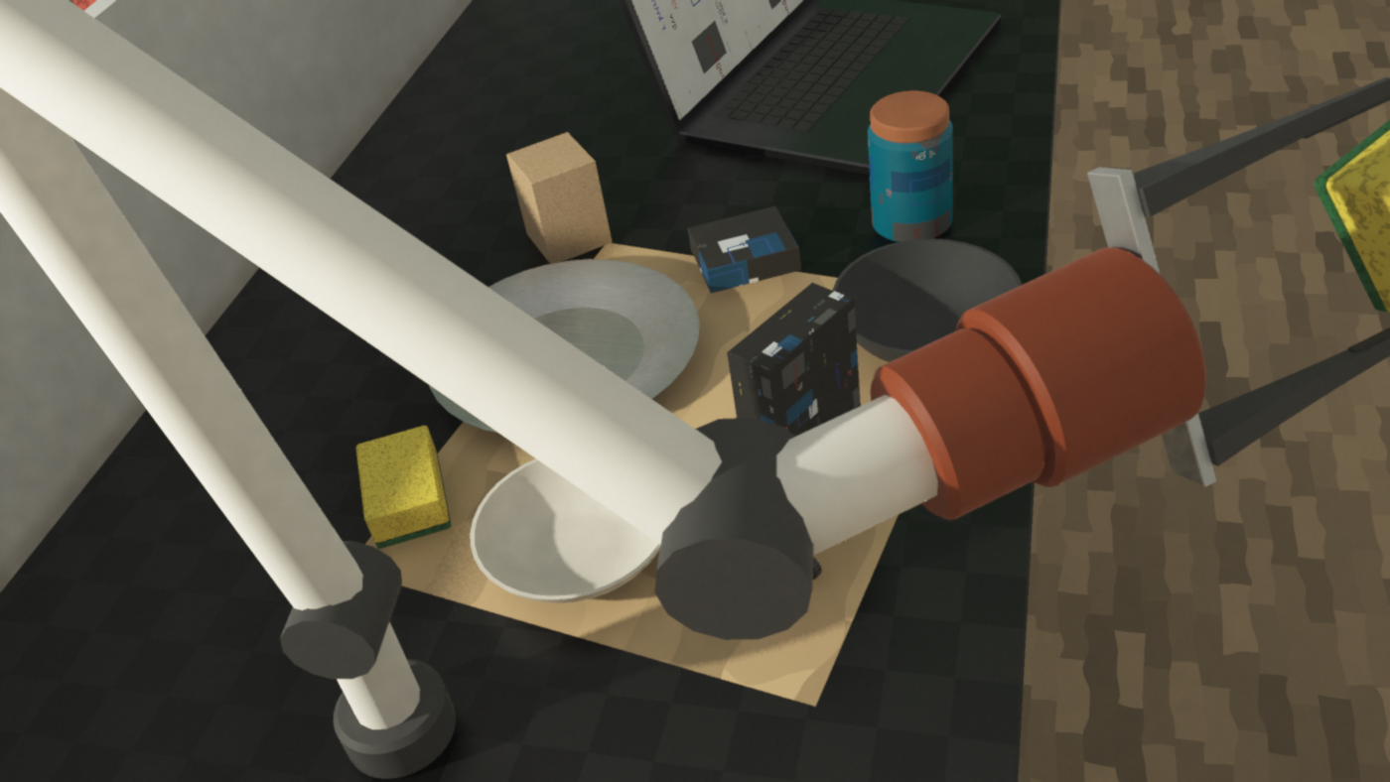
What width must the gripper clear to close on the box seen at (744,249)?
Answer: That'd be about 8.9 cm.
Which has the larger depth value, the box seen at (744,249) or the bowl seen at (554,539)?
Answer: The box is the farther one.
